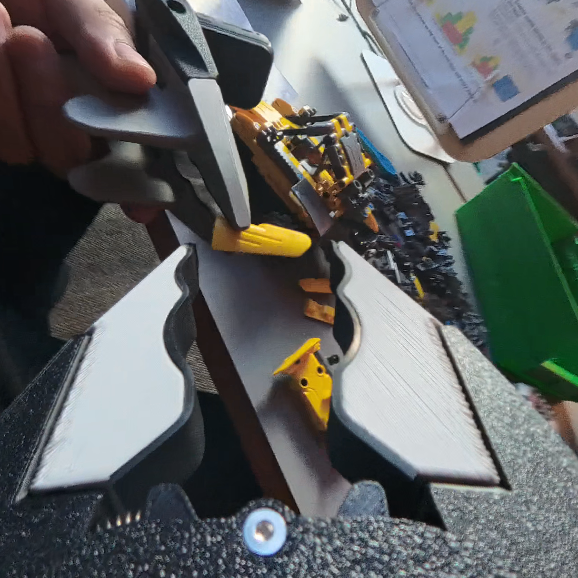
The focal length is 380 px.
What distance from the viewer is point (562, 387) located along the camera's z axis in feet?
1.602

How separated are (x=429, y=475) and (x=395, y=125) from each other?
658mm

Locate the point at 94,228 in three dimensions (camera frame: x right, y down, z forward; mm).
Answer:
(-512, -158, 970)

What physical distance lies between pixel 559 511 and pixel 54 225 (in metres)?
0.385

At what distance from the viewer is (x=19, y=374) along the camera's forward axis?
0.791 ft

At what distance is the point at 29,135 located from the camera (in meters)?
0.161

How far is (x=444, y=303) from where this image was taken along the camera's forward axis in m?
0.465

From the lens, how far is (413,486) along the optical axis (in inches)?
2.52

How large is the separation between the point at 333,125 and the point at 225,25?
3.82 inches

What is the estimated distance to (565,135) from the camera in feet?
5.607

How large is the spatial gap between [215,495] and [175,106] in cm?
28.4

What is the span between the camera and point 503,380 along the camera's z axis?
0.084 m

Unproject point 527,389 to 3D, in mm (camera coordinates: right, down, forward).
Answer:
(252, 106, 425)

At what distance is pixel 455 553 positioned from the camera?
51 millimetres

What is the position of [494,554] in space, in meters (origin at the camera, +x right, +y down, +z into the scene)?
(0.028, 0.037, 0.055)

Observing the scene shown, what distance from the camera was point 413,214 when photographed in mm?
504
